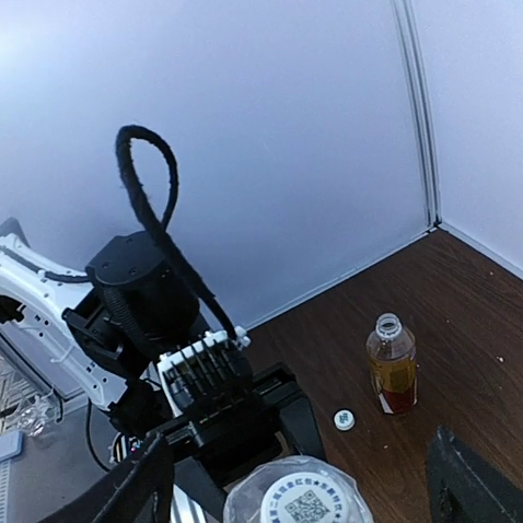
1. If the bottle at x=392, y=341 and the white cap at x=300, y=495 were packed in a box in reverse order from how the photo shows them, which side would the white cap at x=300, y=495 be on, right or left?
right
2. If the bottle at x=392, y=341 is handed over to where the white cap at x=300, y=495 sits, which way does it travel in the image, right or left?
left
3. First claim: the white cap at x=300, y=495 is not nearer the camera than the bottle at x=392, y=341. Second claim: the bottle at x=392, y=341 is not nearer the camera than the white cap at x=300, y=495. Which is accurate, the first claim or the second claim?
the second claim
